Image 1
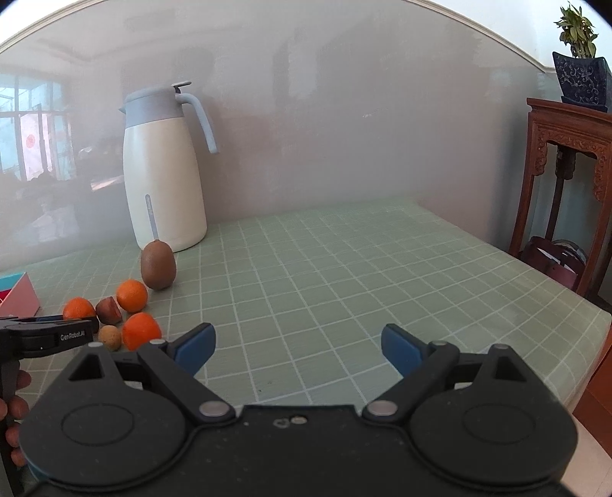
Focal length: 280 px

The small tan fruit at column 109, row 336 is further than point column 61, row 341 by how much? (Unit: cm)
7 centimetres
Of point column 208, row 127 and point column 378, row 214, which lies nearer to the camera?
Point column 208, row 127
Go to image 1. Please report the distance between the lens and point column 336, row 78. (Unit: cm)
49 centimetres
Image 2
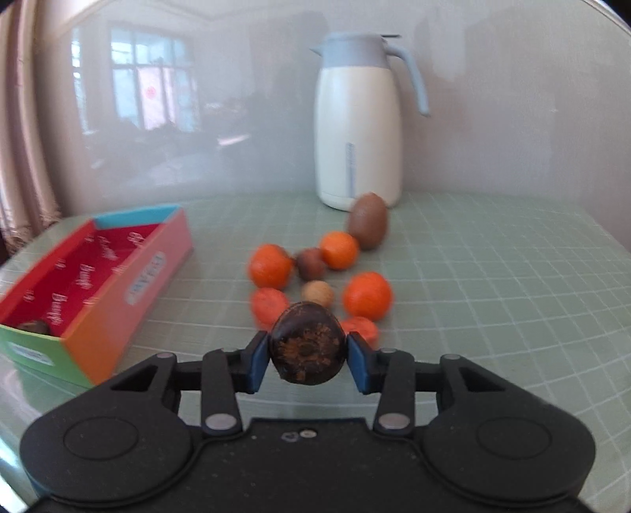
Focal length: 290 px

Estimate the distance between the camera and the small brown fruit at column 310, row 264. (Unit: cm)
26 centimetres
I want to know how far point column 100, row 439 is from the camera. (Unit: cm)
4 centimetres
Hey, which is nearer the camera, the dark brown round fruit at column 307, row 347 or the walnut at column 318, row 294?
The dark brown round fruit
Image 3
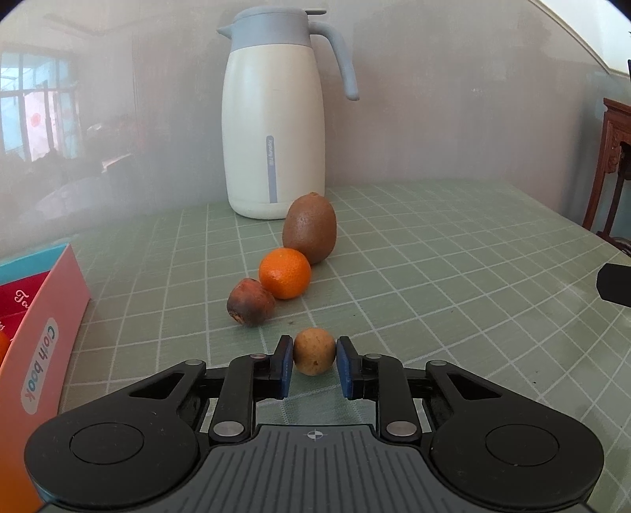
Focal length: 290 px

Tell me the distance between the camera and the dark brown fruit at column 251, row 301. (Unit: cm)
18 centimetres
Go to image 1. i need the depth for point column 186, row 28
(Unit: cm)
37 centimetres
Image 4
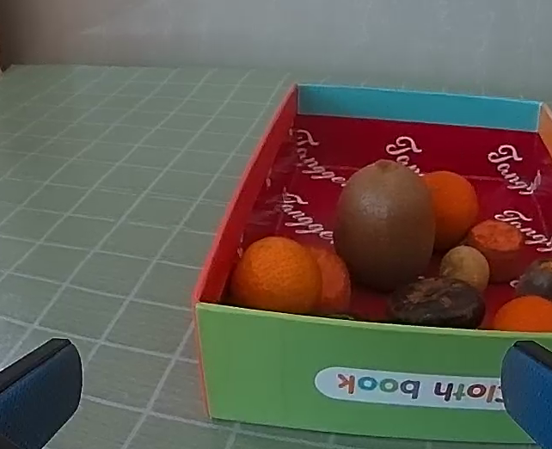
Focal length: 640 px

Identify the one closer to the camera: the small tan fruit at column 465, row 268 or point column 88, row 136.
The small tan fruit at column 465, row 268
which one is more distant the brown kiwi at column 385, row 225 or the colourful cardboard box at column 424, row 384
The brown kiwi
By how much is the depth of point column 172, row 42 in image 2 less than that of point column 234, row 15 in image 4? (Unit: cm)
24 centimetres
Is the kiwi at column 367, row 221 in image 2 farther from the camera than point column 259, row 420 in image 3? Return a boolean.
True
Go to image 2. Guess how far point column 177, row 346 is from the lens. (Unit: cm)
21 centimetres
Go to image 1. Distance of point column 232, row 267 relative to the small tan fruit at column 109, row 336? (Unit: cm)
19 centimetres
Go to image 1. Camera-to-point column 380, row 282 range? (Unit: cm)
33 centimetres
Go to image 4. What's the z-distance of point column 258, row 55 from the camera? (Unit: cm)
65 centimetres
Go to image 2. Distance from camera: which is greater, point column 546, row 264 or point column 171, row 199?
Point column 171, row 199
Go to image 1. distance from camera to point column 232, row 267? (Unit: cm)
38 centimetres
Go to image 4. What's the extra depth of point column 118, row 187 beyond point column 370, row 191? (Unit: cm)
12 centimetres
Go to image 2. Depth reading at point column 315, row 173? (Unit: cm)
51 centimetres
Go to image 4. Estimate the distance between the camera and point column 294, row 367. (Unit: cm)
22 centimetres
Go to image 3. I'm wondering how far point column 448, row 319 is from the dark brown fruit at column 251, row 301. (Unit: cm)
14 centimetres
